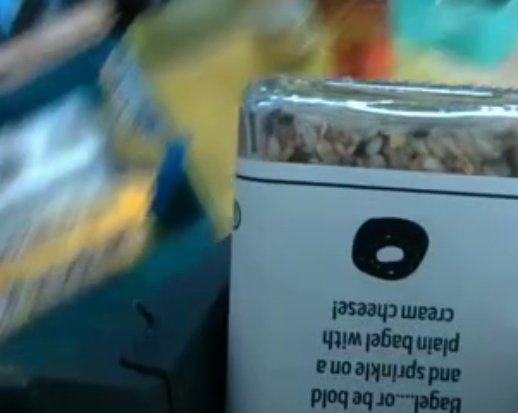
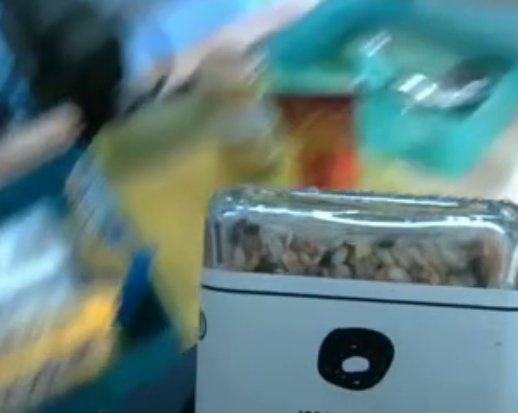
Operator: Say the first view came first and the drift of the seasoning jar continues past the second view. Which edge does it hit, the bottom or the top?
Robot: the bottom
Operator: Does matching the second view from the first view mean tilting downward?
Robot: no
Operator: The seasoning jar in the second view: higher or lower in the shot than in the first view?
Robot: lower
